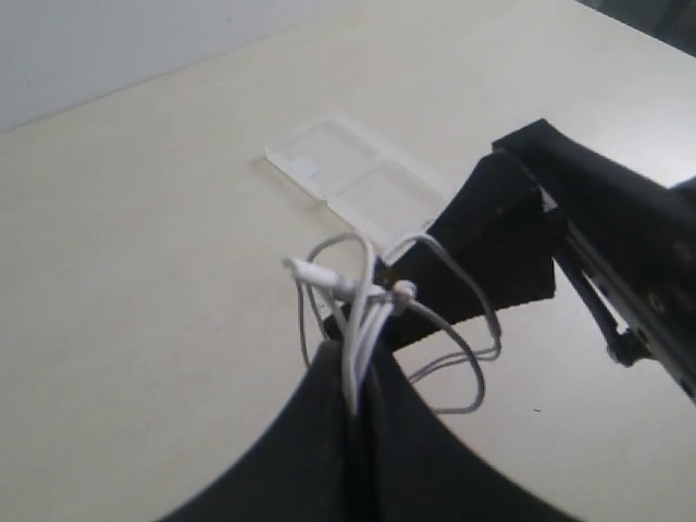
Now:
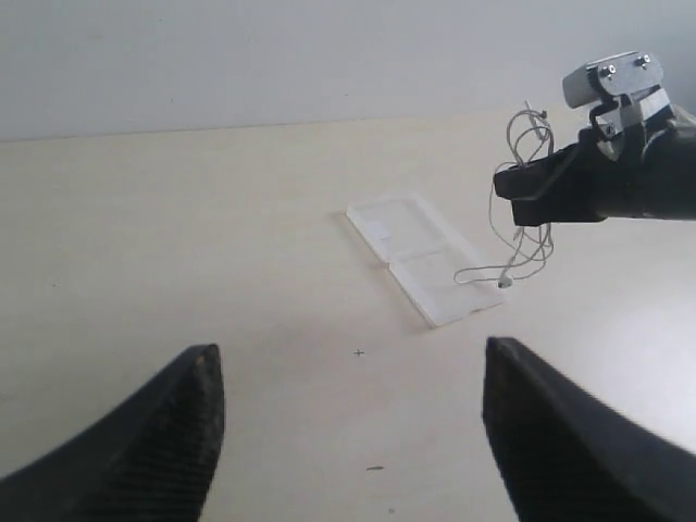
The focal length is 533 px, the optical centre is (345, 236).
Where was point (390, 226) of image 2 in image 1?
[318, 158]
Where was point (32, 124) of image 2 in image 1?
out of view
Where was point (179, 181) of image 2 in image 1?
[71, 173]
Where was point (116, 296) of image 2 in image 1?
[38, 327]
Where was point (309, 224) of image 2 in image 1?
[230, 181]
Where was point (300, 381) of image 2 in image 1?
[265, 355]
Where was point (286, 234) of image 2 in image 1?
[208, 200]
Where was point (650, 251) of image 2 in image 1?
[585, 105]
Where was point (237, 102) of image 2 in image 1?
[108, 63]
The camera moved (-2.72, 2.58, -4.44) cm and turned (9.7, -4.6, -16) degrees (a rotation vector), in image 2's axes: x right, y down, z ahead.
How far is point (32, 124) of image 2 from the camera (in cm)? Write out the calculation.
In image 1: out of view, so can't triangulate
Depth ≈ 60.4 cm
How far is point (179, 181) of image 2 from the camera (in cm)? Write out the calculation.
In image 1: (71, 173)
Lens distortion: small
With the camera's turn undone = (71, 173) rotated by (-9.7, 4.6, 16) degrees = (141, 200)
Disparity in x = 141 - 179 = -38 px
Pixels from centre = 141 - 345 = -204 px
Depth = (focal length * move right - pixels from centre * move ahead) / disparity = (533 * (-2.72) - (-204) * (-4.44)) / (-38) = (-1449.76 - 905.76) / (-38) = -2355.52 / (-38) = 62.0 cm
